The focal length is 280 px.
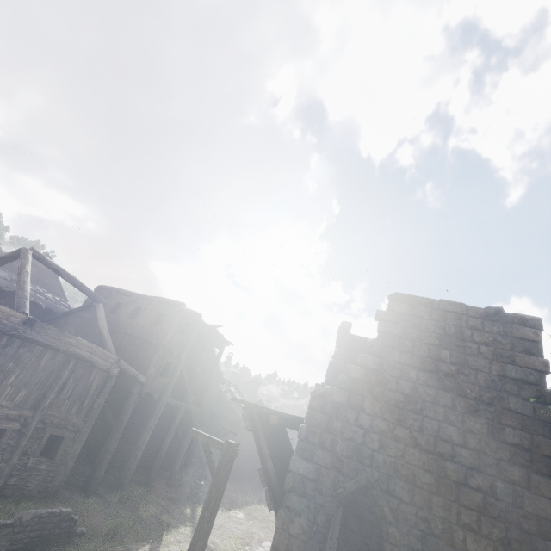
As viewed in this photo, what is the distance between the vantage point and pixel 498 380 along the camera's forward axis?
7.69 meters

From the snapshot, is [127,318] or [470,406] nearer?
[470,406]

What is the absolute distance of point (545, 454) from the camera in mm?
6680

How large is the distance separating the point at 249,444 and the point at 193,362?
541 inches

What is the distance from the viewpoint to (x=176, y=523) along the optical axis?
14.5 m

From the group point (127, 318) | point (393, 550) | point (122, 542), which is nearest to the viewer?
point (393, 550)

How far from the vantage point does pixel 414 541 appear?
643 cm

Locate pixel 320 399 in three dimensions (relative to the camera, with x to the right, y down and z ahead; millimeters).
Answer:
(1377, 3789, 8391)

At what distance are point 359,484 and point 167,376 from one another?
1437 cm

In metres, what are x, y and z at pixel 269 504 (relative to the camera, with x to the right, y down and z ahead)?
(-0.17, 6.06, 7.28)

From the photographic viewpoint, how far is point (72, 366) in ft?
39.9

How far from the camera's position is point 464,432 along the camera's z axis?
7.26 m

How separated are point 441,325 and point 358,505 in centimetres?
833

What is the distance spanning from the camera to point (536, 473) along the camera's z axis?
6578 millimetres

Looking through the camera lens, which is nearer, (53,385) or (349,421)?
(349,421)

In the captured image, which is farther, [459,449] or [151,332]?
[151,332]

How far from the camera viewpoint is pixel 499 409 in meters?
7.36

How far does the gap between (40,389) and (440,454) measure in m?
14.4

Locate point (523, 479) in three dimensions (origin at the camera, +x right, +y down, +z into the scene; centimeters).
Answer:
(593, 486, 658)

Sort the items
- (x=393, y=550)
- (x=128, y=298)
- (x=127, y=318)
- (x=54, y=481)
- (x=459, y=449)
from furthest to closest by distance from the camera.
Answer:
(x=128, y=298), (x=127, y=318), (x=54, y=481), (x=459, y=449), (x=393, y=550)

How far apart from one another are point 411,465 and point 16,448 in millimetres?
13980

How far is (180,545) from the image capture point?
12.1m

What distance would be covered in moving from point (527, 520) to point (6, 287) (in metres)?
23.1
